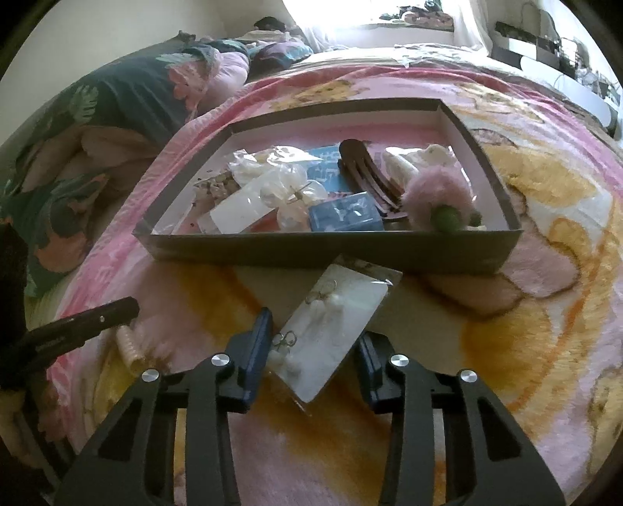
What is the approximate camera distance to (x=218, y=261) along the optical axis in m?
0.172

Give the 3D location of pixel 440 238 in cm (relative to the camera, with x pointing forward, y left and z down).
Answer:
(10.4, -6.4, -0.8)

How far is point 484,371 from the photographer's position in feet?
0.282

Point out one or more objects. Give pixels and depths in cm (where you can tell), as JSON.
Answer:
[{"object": "pink pompom", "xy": [436, 195], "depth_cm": 10.0}, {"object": "brown hair clip", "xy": [366, 171], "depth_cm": 18.4}, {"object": "grey box", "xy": [331, 249], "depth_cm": 12.8}, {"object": "clear sleeve", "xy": [331, 327]}]

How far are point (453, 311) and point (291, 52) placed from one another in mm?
1388

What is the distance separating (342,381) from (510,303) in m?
0.110

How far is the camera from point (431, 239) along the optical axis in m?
0.106

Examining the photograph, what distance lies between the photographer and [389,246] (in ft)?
0.382

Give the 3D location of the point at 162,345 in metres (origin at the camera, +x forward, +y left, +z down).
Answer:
(0.141, 0.106, 0.065)

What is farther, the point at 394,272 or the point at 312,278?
the point at 312,278

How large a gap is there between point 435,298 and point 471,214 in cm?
5.1

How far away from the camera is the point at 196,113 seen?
1.556ft

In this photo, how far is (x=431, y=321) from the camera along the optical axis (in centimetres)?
11.3

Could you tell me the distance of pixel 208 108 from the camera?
54.8 centimetres

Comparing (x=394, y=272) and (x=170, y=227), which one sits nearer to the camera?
(x=394, y=272)

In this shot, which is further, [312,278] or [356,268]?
[312,278]

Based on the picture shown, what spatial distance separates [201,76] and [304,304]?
0.591 metres

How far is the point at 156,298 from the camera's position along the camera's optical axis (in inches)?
6.80
